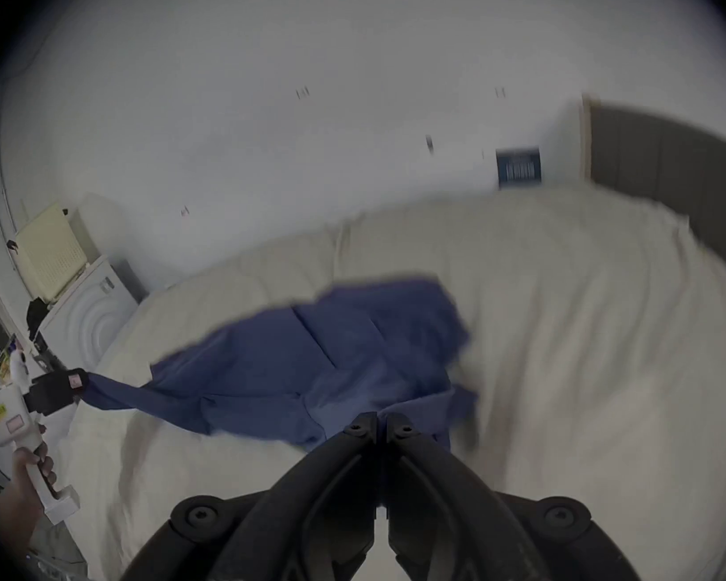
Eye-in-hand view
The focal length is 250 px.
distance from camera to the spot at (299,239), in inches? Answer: 28.5 inches
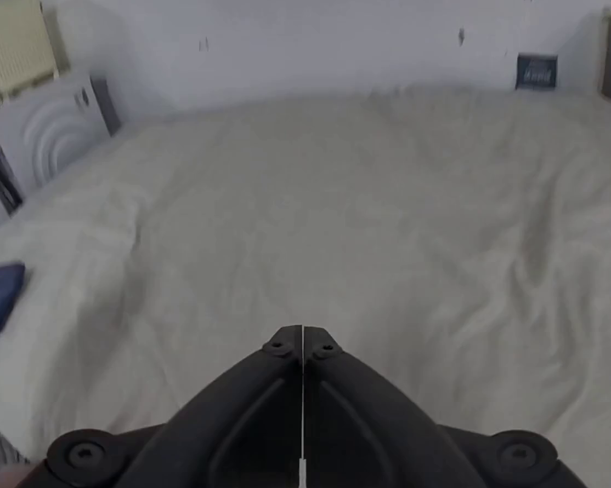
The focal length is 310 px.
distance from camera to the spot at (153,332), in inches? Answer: 14.2 inches
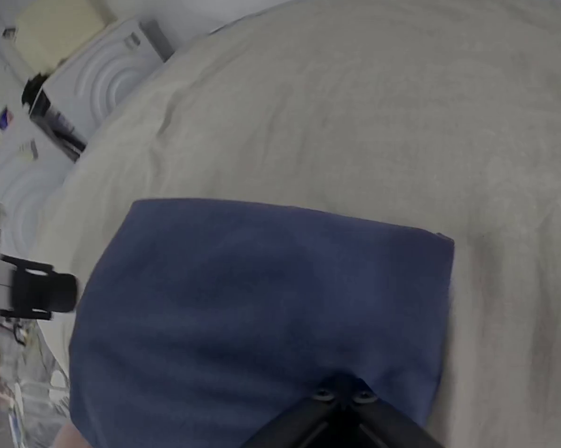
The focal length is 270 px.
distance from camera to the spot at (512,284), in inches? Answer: 3.5 inches
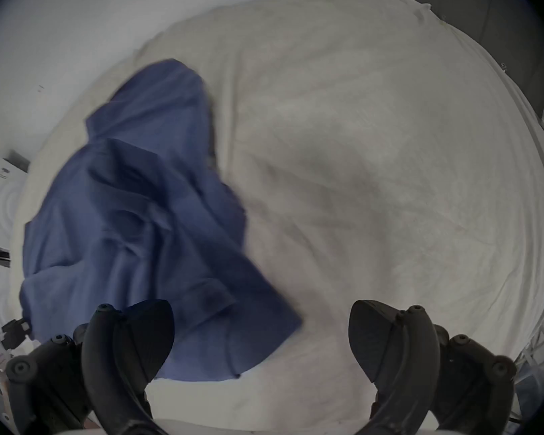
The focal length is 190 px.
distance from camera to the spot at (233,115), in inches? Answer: 5.9 inches
